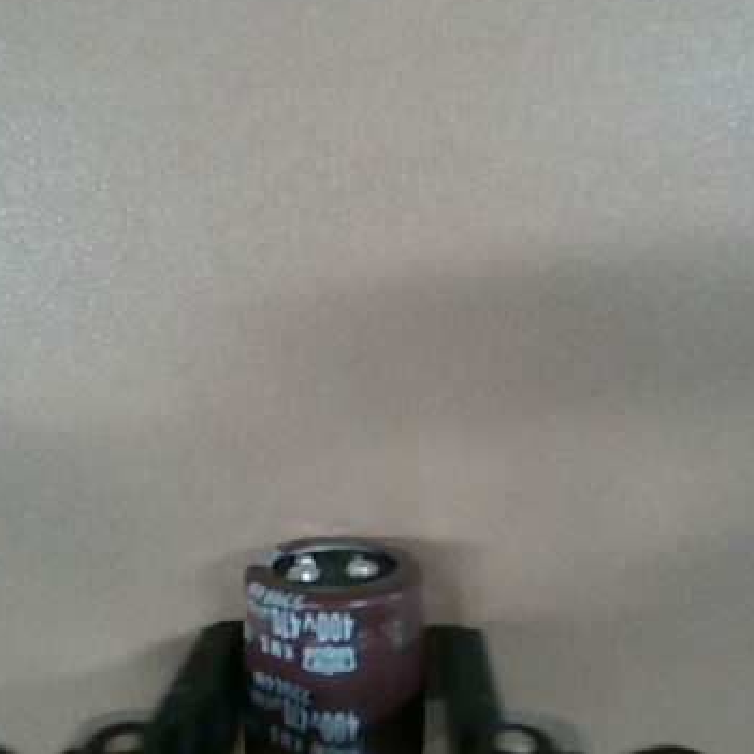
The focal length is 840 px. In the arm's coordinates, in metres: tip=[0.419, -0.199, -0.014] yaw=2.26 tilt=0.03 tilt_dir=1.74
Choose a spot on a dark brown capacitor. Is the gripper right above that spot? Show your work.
Dark brown capacitor: pixel (327, 694)
Spot straight below the gripper: (339, 704)
Offset right in the picture: about 0.000 m
Offset up in the picture: about 0.017 m
Picture right, in the arm's axes = (cos(yaw), sin(yaw)) = (cos(2.26), sin(2.26)) = (-0.636, 0.772)
Picture up, in the arm's axes = (-sin(yaw), cos(yaw)) = (-0.772, -0.636)
Move = offset right * picture right + offset up * picture up = 0.000 * (-0.636, 0.772) + 0.017 * (-0.772, -0.636) = (-0.013, -0.011) m
Goal = tip + move = (0.419, -0.199) + (-0.013, -0.011) = (0.406, -0.210) m
Distance to move = sqrt((-0.013)^2 + (-0.011)^2) = 0.017 m
Lined up (within 0.02 m)? 0.017 < 0.02, so yes
